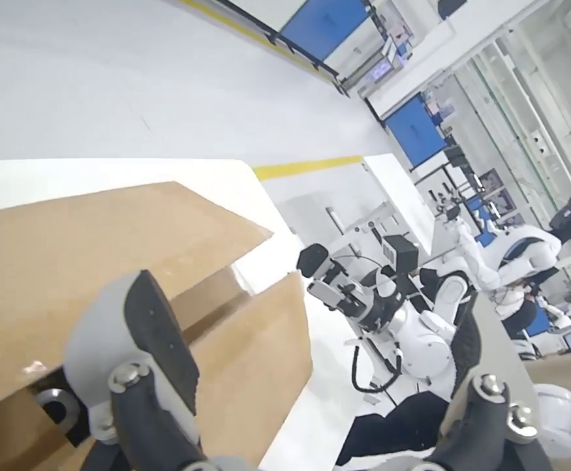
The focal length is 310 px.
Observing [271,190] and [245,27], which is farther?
[245,27]

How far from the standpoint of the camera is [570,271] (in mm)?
5628

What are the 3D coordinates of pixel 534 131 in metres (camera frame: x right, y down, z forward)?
(4.574, -1.959, 5.482)

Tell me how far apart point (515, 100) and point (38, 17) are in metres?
6.912

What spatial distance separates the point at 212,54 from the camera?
2504mm

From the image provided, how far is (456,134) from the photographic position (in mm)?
6136

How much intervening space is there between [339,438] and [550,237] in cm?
166.8

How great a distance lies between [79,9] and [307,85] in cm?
293.9

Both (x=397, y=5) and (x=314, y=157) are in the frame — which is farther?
(x=397, y=5)

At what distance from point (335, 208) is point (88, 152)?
1.966 metres

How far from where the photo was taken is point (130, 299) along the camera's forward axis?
3.67 inches

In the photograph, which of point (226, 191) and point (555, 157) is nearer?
point (226, 191)

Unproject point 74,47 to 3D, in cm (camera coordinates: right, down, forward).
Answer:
(-91.4, -80.7, 147.7)

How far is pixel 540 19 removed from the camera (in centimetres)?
517.0

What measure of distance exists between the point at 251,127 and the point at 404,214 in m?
1.339

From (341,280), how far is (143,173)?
355mm

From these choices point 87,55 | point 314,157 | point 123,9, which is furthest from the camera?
point 314,157

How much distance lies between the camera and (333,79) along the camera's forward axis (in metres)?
5.504

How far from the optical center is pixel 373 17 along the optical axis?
4.605 m

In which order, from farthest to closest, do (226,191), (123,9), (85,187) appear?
(123,9) > (226,191) > (85,187)

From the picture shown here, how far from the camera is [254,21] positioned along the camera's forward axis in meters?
3.451

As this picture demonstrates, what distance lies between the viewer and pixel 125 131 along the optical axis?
4.687 ft

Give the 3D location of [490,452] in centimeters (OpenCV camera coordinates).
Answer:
(4.5, 4.8, 5.8)
